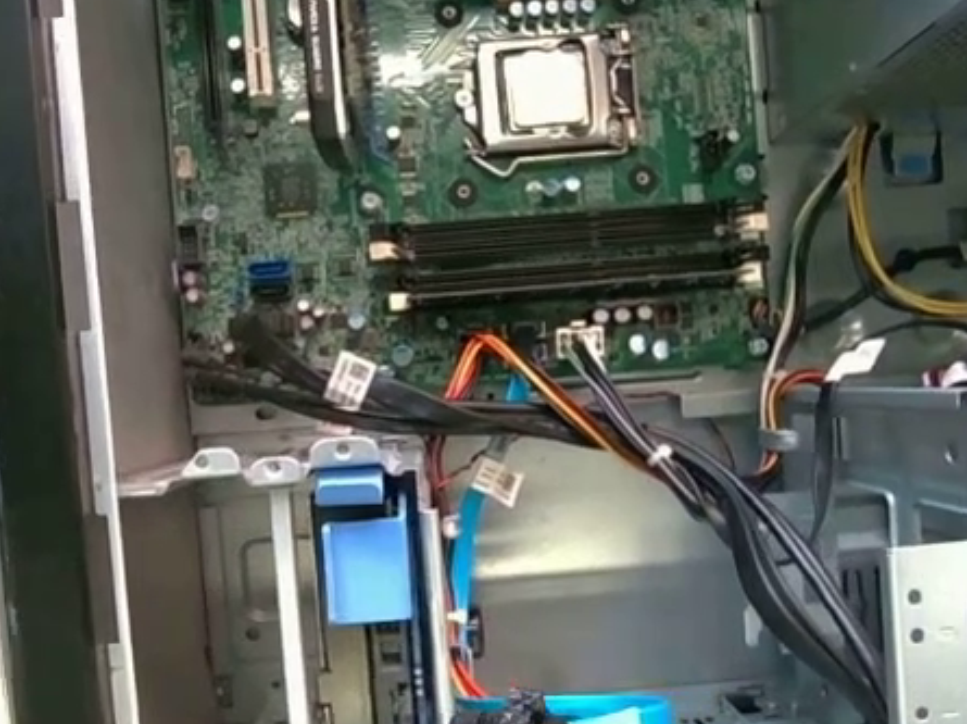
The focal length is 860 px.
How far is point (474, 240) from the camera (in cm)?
34.9
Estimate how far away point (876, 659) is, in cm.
25.4
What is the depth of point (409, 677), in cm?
22.6
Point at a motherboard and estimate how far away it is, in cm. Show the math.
Location: (463, 96)
Endpoints: (170, 140), (752, 110)
Apparent size = sqrt((752 - 170)**2 + (140 - 110)**2) = 583 px
Real size ~ 24.3 cm
Distance = focal length * real size / apparent size = 860 * 24.3 / 583 = 35.8 cm
